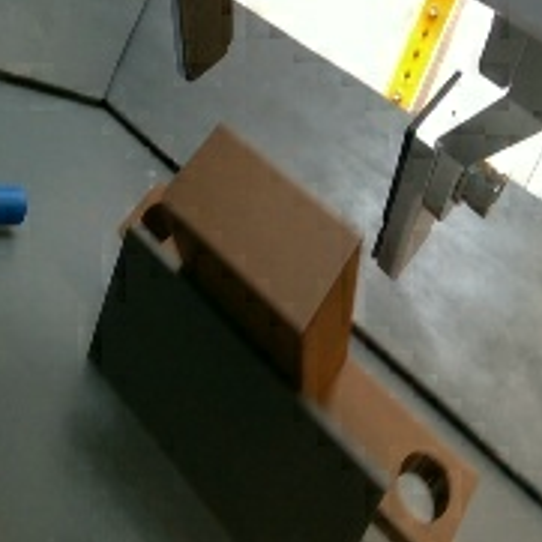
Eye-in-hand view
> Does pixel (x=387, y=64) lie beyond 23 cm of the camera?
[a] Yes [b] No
a
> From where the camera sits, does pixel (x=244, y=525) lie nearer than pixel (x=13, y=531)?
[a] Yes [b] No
b
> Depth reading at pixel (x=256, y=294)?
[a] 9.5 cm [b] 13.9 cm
b
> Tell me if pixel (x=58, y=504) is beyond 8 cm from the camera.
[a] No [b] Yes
b
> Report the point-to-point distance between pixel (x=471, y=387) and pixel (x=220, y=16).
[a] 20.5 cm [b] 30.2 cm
b
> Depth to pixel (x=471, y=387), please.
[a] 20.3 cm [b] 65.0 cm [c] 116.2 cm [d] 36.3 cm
d
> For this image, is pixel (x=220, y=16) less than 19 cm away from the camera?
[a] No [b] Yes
b
